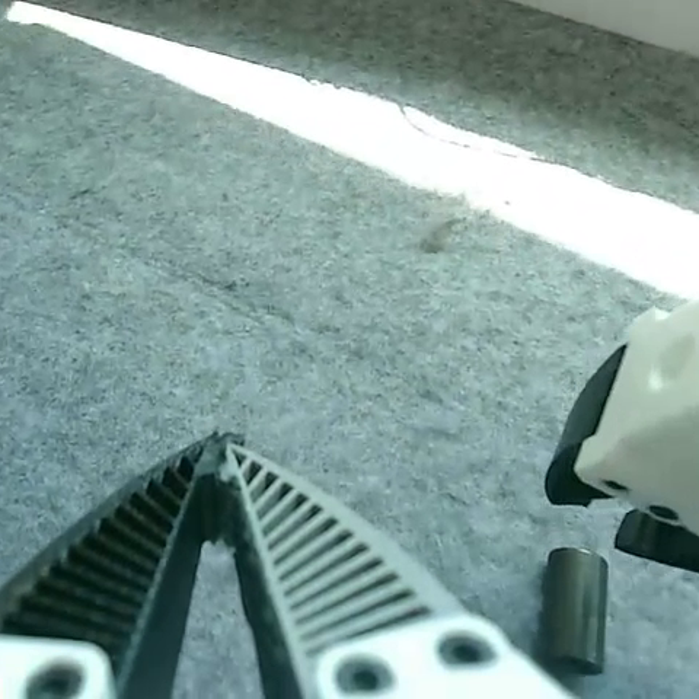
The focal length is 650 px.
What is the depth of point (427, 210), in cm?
31.0
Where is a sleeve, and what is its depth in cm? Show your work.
Position in the image: (574, 609)
Edge pixels: (570, 671), (578, 549)
Size in the image = √((578 - 570)² + (671 - 549)²) = 122 px
Physical size ≈ 3.6 cm
Distance from the camera = focal length · physical size / size in the image = 650 · 3.6 / 122 = 19.2 cm
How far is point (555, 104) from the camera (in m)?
0.36
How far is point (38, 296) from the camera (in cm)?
27.3
